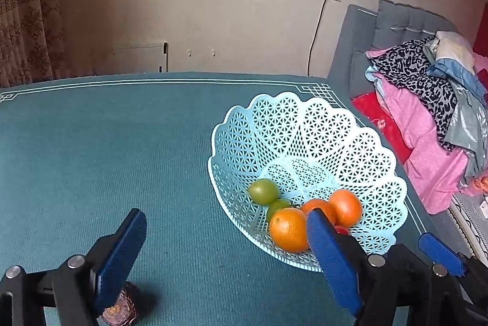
Q: Should a gripper that must stay clear of the large smooth orange oval fruit seen at (346, 205) avoid moving right from the green tomato seen at (263, 191), as seen by the camera?
A: Yes
Q: Would pushing the large smooth orange oval fruit seen at (346, 205) toward the green tomato seen at (263, 191) send it rightward in this image?
A: No
